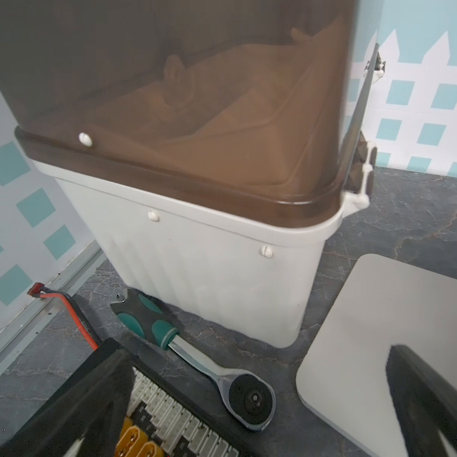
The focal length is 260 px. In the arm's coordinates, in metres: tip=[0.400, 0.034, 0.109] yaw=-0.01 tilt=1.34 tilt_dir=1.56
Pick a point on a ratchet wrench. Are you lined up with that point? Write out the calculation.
Ratchet wrench: at (197, 355)
Going straight down, the gripper lands at: (256, 433)
Offset right in the image: about -0.041 m
Offset up in the image: about 0.043 m
Image right, in the arm's axes = (cos(yaw), sin(yaw)) = (cos(-0.01), sin(-0.01)) = (1.000, -0.010)
Image up, in the arm's axes = (-sin(yaw), cos(yaw)) = (0.010, 1.000)
Move = offset right * image right + offset up * image up = -0.041 * (1.000, -0.010) + 0.043 * (0.010, 1.000) = (-0.041, 0.043) m
Target = tip + move = (0.400, 0.034) + (-0.041, 0.043) = (0.359, 0.077) m
Length of the move = sqrt((-0.041)^2 + 0.043^2) = 0.059 m
Lined up (within 0.02 m)? 0.059 >= 0.02, so no
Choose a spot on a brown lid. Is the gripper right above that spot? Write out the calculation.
Brown lid: at (189, 119)
Going straight down, the gripper lands at: (256, 433)
Offset right in the image: about -0.025 m
Offset up in the image: about 0.051 m
Image right, in the arm's axes = (cos(yaw), sin(yaw)) = (cos(-0.01), sin(-0.01)) = (1.000, -0.010)
Image up, in the arm's axes = (-sin(yaw), cos(yaw)) = (0.010, 1.000)
Move = offset right * image right + offset up * image up = -0.025 * (1.000, -0.010) + 0.051 * (0.010, 1.000) = (-0.024, 0.051) m
Target = tip + move = (0.400, 0.034) + (-0.024, 0.051) = (0.376, 0.085) m
Length of the move = sqrt((-0.024)^2 + 0.051^2) = 0.056 m
Lined up (within 0.02 m)? 0.056 >= 0.02, so no
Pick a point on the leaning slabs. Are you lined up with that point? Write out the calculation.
Leaning slabs: at (363, 337)
Going straight down, the gripper lands at: (256, 433)
Offset right in the image: about 0.083 m
Offset up in the image: about 0.058 m
Image right, in the arm's axes = (cos(yaw), sin(yaw)) = (cos(-0.01), sin(-0.01)) = (1.000, -0.010)
Image up, in the arm's axes = (-sin(yaw), cos(yaw)) = (0.010, 1.000)
Move = offset right * image right + offset up * image up = 0.083 * (1.000, -0.010) + 0.058 * (0.010, 1.000) = (0.084, 0.057) m
Target = tip + move = (0.400, 0.034) + (0.084, 0.057) = (0.484, 0.091) m
Length of the move = sqrt(0.084^2 + 0.057^2) = 0.102 m
Lined up (within 0.02 m)? 0.102 >= 0.02, so no
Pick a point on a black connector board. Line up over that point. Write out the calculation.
Black connector board: at (165, 415)
Going straight down, the gripper lands at: (256, 433)
Offset right in the image: about -0.055 m
Offset up in the image: about 0.007 m
Image right, in the arm's axes = (cos(yaw), sin(yaw)) = (cos(-0.01), sin(-0.01)) = (1.000, -0.010)
Image up, in the arm's axes = (-sin(yaw), cos(yaw)) = (0.010, 1.000)
Move = offset right * image right + offset up * image up = -0.055 * (1.000, -0.010) + 0.007 * (0.010, 1.000) = (-0.055, 0.008) m
Target = tip + move = (0.400, 0.034) + (-0.055, 0.008) = (0.345, 0.042) m
Length of the move = sqrt((-0.055)^2 + 0.008^2) = 0.056 m
Already lined up (within 0.02 m)? 0.056 >= 0.02, so no
